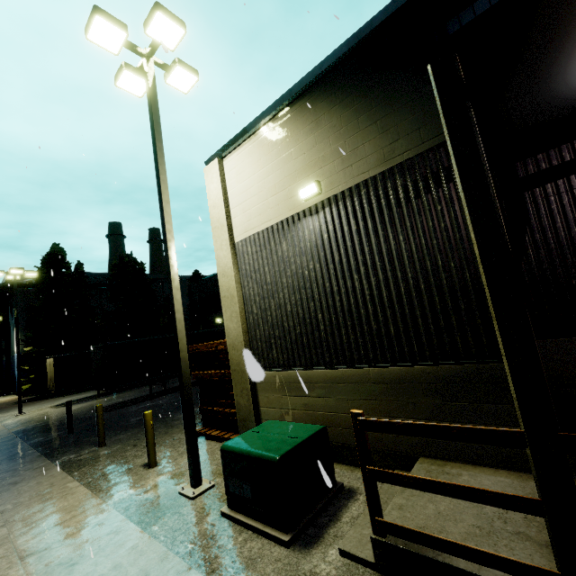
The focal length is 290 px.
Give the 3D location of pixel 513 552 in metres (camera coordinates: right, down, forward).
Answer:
(2.20, 2.58, 2.81)

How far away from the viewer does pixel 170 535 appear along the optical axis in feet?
14.8

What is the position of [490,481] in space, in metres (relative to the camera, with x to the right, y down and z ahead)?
(2.76, 2.64, 3.93)

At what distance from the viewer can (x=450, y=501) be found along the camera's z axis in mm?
3658

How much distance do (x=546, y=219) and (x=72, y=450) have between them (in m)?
14.5

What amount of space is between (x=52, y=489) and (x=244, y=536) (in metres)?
5.24

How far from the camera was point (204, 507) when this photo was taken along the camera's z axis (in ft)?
16.8

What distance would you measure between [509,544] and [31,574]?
5.91 meters

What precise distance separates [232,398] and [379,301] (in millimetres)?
5698

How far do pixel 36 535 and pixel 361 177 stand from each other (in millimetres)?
8366

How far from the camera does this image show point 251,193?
7.50 m

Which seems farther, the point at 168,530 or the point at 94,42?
the point at 94,42

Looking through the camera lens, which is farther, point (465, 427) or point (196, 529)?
point (196, 529)

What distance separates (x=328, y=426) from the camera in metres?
6.02

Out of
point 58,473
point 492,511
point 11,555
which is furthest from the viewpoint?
point 58,473

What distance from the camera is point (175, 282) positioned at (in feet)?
20.5

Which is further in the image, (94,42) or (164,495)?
(94,42)

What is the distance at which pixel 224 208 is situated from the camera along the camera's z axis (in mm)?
7926

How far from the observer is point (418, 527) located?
332 cm

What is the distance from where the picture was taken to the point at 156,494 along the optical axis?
584 cm

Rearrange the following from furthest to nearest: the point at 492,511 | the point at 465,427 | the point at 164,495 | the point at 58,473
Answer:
1. the point at 58,473
2. the point at 164,495
3. the point at 492,511
4. the point at 465,427

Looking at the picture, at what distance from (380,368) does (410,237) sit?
2415mm

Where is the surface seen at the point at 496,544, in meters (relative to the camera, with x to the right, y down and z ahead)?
(2.12, 2.61, 2.92)
